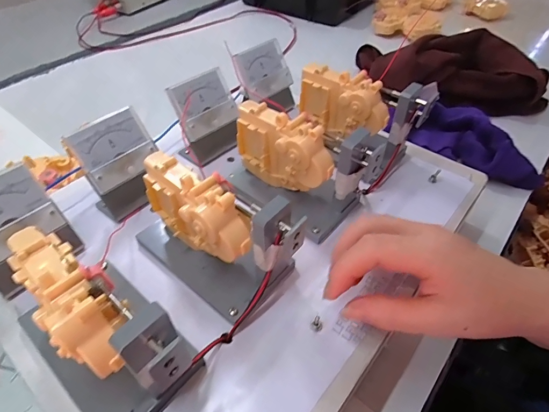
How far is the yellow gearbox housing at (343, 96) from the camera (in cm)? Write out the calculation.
Edge pixels: (298, 106), (387, 106)
Real size ≈ 9.0 cm
Apparent size = 387 − 298 = 89 px
Focal length ≈ 360 px
Distance from the camera = focal length × real size / apparent size = 360 × 9.0 / 89 = 36.4 cm
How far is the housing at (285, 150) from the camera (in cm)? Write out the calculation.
Edge pixels: (238, 151), (329, 152)
Real size ≈ 8.0 cm
Apparent size = √((329 − 238)² + (152 − 151)²) = 91 px
Distance from the camera = focal length × real size / apparent size = 360 × 8.0 / 91 = 31.6 cm
